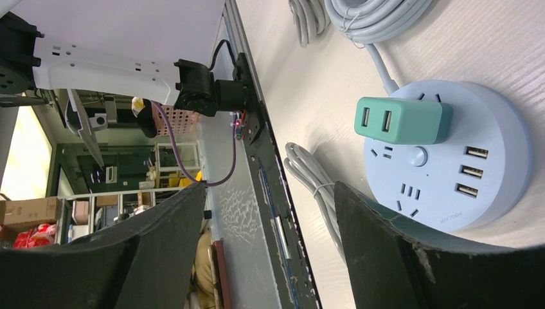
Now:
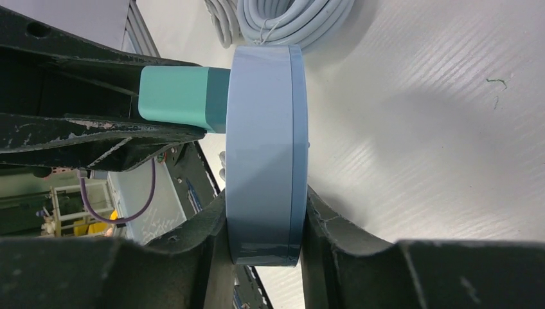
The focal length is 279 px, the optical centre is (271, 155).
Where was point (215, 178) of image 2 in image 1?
[282, 163]
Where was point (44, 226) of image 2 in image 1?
[148, 173]
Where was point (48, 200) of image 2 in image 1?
[152, 153]
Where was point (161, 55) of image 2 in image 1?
[249, 43]
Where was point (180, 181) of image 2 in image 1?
[253, 159]
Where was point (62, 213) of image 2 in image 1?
[161, 165]
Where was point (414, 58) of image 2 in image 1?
[481, 82]
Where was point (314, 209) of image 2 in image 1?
on the gripper
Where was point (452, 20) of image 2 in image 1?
[530, 48]
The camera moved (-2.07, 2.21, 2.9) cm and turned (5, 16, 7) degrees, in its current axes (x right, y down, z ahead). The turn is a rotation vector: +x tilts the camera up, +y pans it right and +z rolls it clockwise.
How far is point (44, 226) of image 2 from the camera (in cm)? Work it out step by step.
Match in image 1: (148, 173)
Lens distortion: small
Without the rotation = (148, 173) rotated by (-5, -16, -7) degrees = (42, 227)
Shift in x = 42 - 44 = -2 px, too small to triangulate
Estimated depth: about 414.5 cm
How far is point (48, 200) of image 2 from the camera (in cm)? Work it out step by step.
Match in image 1: (152, 153)
Lens distortion: small
Without the rotation = (152, 153) rotated by (-5, -16, -7) degrees = (46, 202)
Shift in x = 46 - 48 = -2 px, too small to triangulate
Estimated depth: about 428.6 cm
